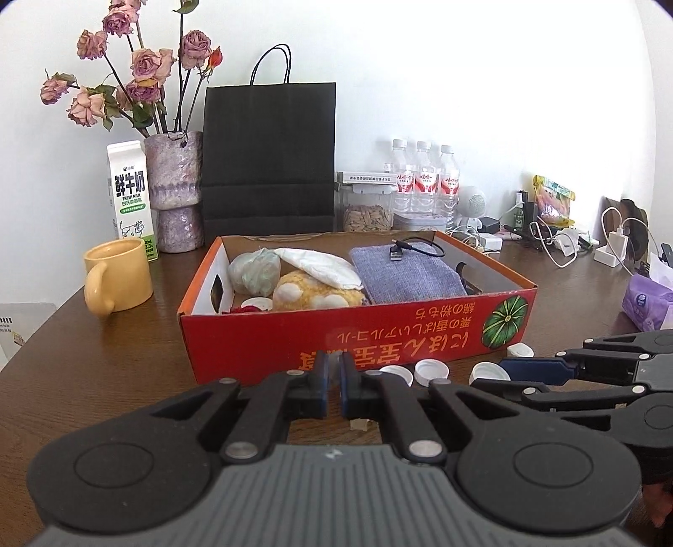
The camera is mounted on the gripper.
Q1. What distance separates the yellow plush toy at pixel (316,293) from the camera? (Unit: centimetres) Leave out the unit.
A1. 29.8

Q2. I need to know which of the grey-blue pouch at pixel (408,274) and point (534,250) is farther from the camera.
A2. point (534,250)

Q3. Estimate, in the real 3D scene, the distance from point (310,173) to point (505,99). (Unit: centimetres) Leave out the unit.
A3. 60.6

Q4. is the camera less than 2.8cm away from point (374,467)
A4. Nope.

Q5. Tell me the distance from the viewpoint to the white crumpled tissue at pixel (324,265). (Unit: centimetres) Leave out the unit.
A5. 32.9

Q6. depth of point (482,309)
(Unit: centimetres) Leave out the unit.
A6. 25.6

